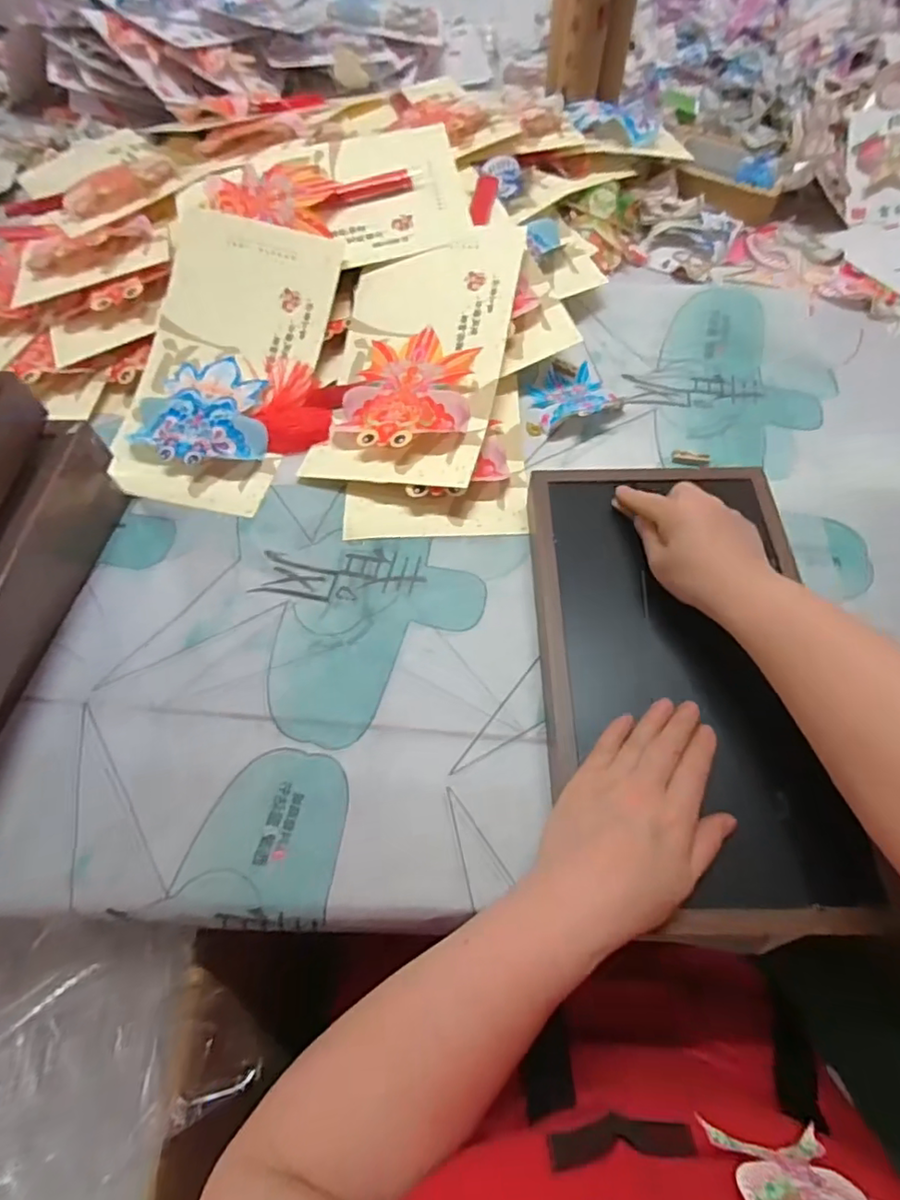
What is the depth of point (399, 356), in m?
0.555
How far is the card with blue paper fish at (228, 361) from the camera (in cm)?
59.3
